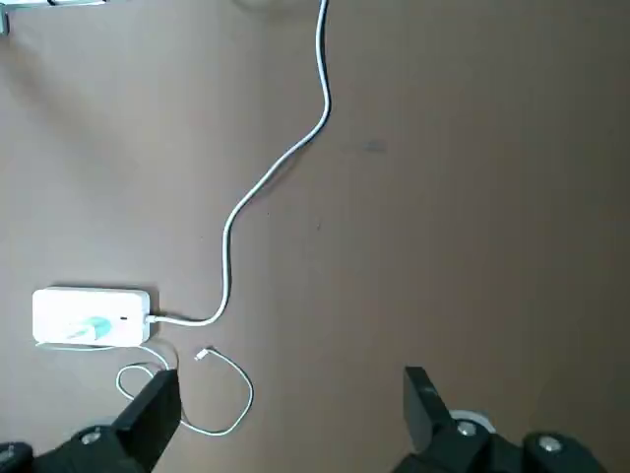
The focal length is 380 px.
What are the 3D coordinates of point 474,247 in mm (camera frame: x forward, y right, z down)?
(616, 257, 16)

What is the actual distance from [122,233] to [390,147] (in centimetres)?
46.1

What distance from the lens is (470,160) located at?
0.61 meters

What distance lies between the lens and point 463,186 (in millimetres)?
610

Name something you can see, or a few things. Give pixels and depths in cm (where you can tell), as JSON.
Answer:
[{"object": "charger plug", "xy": [96, 328], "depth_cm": 61.0}, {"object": "white cable", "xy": [251, 395]}]

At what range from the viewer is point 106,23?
60.9 cm

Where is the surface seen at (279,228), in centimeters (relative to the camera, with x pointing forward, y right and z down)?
(62.3, -6.1, -1.6)

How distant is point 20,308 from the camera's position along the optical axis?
64.3 cm

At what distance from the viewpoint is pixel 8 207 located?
633mm

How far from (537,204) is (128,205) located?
0.67 meters

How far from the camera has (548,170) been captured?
0.60 m

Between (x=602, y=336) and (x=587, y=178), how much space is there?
0.26 meters

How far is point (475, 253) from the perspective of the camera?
61.6 cm

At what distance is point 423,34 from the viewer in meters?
0.60

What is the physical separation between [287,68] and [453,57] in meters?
0.26
